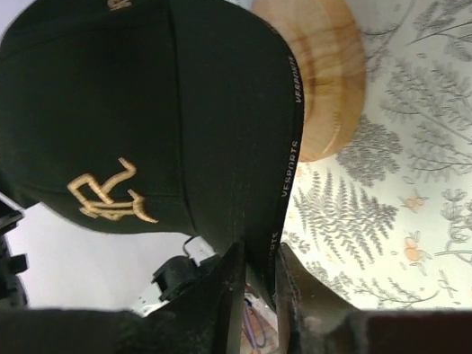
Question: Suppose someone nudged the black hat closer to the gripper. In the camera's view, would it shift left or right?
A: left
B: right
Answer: B

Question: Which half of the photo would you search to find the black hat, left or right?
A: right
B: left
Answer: B

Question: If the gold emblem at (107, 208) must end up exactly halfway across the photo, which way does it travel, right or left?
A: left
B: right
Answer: B

